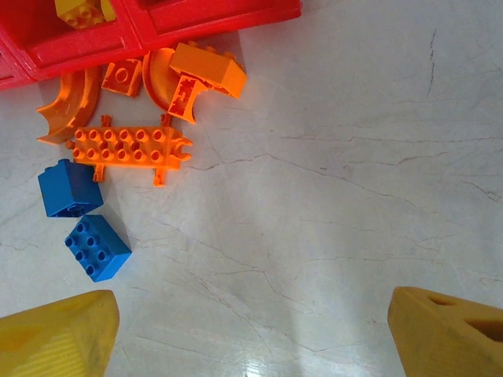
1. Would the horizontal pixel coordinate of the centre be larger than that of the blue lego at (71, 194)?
yes
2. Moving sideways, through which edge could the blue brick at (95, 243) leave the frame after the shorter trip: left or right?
left
